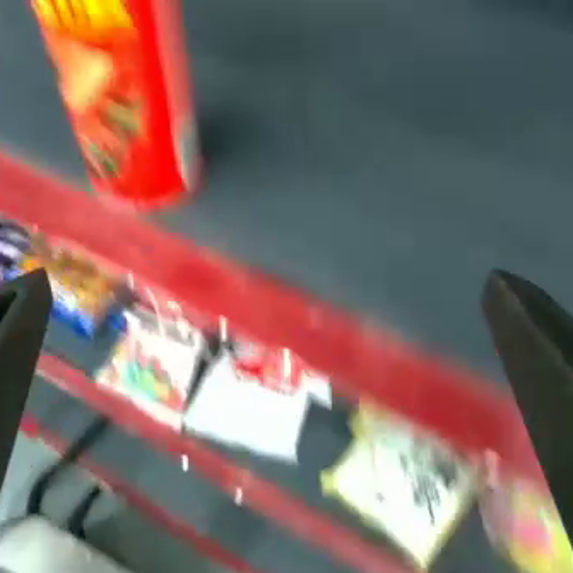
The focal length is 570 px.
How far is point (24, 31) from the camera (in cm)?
42.1
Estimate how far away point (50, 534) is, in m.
0.91
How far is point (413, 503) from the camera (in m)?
0.61
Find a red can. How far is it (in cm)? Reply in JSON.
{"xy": [113, 40], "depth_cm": 22.8}
